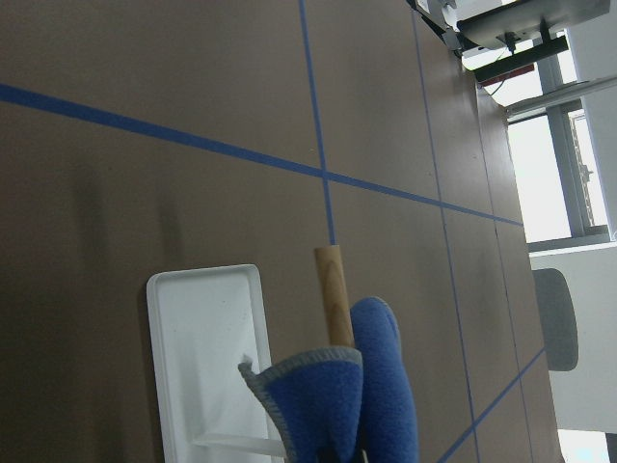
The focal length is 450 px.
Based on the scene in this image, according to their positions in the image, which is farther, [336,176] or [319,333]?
[336,176]

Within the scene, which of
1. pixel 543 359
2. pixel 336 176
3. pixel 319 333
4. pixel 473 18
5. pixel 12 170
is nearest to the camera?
pixel 12 170

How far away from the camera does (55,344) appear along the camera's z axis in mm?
254

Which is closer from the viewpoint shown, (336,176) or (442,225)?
(336,176)

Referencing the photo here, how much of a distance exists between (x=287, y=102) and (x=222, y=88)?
98 millimetres

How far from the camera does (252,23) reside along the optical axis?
0.454 meters

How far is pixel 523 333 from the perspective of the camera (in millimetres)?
1227

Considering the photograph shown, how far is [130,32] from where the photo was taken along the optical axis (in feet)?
1.086

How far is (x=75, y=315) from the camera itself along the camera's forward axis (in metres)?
0.266

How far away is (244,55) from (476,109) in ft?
3.095

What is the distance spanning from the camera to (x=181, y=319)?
32.5 cm

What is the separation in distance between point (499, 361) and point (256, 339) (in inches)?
31.34

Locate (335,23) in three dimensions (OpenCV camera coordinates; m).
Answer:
(0.035, -0.284, 0.605)

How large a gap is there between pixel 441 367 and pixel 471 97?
778 millimetres

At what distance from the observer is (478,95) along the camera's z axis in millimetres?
1259

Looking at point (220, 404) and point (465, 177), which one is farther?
point (465, 177)

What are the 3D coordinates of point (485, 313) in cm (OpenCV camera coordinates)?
(37.9, 17.0, 96.4)

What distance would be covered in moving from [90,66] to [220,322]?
0.205 m

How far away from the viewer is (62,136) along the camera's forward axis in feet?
0.907

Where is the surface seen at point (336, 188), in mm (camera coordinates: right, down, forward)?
(34, -55, 538)

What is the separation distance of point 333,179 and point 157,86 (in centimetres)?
24.3

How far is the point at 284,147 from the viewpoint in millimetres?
466

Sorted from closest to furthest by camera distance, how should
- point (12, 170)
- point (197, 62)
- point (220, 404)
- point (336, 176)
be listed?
1. point (12, 170)
2. point (220, 404)
3. point (197, 62)
4. point (336, 176)
